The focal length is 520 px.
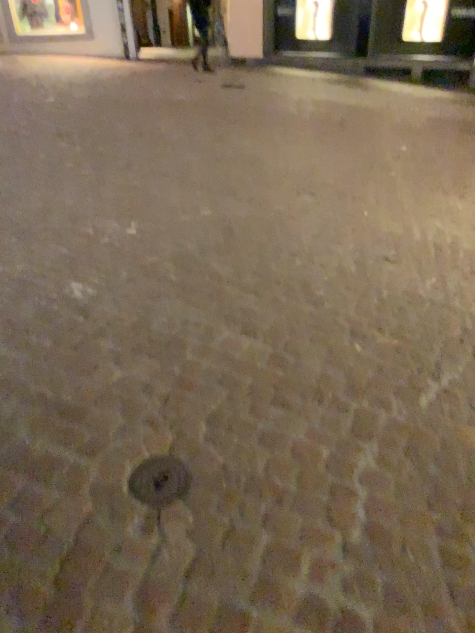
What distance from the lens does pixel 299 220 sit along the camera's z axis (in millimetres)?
3760

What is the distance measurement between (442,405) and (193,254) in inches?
65.6

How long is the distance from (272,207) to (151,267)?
1414mm

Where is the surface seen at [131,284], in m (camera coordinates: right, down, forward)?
(-0.55, -0.13, 2.69)

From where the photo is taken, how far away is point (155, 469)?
163cm

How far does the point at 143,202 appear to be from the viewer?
386 cm

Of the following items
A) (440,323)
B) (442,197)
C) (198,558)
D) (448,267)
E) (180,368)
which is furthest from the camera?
(442,197)

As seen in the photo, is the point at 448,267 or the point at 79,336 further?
the point at 448,267

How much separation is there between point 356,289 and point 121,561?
1.91 m

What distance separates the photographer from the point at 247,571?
4.36 feet

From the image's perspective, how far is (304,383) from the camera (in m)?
2.05

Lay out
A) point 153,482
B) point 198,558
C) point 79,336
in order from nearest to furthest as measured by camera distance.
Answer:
point 198,558 → point 153,482 → point 79,336

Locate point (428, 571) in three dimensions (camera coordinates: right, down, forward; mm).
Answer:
(505, 690, 1364)

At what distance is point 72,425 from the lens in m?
1.76

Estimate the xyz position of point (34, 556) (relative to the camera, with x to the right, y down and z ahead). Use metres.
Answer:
(-0.52, 0.64, 1.34)

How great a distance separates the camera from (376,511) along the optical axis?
1.52 m

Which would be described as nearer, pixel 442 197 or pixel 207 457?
pixel 207 457

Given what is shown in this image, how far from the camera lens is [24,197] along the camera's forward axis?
3818mm

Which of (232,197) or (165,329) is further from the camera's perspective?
(232,197)

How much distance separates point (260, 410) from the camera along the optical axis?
189 cm

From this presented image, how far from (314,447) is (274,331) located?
738mm

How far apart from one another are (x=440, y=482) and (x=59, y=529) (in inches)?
45.4

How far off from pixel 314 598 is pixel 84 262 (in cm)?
218
